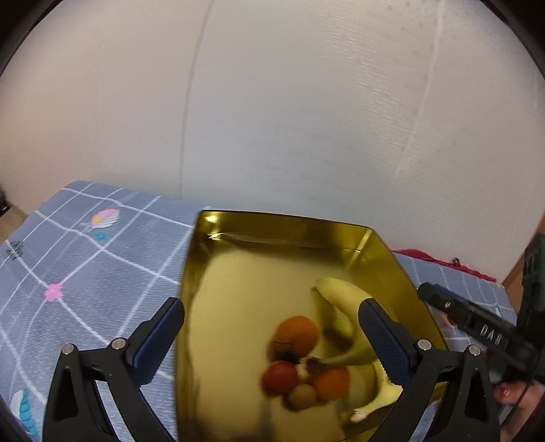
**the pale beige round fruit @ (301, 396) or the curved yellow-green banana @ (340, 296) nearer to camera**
The pale beige round fruit.

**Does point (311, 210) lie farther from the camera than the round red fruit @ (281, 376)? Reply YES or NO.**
YES.

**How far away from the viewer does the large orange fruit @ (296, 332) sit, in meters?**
~0.166 m.

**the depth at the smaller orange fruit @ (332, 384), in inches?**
~5.5 in.

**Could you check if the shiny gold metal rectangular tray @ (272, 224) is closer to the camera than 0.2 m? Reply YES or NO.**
NO.

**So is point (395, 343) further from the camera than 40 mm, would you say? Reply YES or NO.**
YES.

